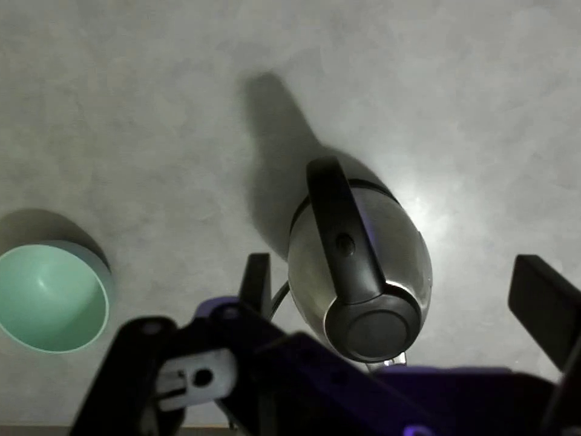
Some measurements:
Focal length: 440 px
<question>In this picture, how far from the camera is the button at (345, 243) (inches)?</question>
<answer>~13.8 in</answer>
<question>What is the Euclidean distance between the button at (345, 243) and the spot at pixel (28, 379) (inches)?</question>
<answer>~23.4 in</answer>
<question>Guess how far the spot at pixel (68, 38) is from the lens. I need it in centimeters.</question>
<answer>~53.6 cm</answer>
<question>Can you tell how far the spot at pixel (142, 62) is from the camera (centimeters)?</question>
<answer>~53.8 cm</answer>
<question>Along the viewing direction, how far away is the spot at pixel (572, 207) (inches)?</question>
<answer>~22.3 in</answer>
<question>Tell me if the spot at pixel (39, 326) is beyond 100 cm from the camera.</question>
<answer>no</answer>
